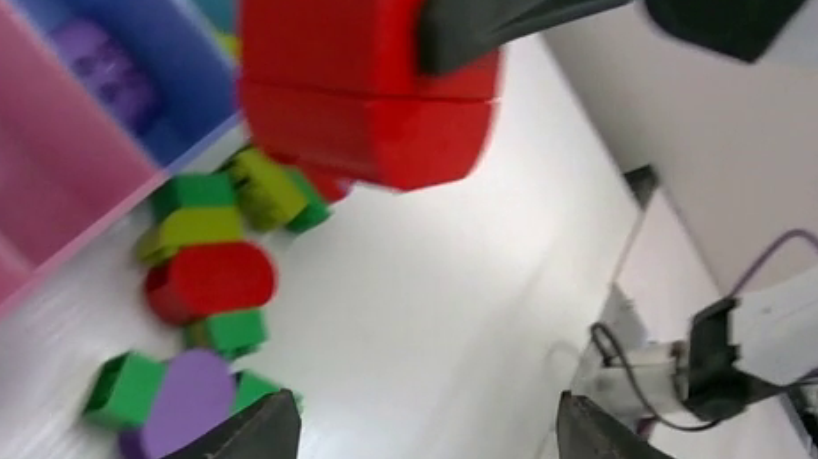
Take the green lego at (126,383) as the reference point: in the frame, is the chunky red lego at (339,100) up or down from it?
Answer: up
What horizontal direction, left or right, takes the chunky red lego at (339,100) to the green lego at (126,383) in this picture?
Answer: left
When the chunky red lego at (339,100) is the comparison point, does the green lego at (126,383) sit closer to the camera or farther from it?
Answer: farther
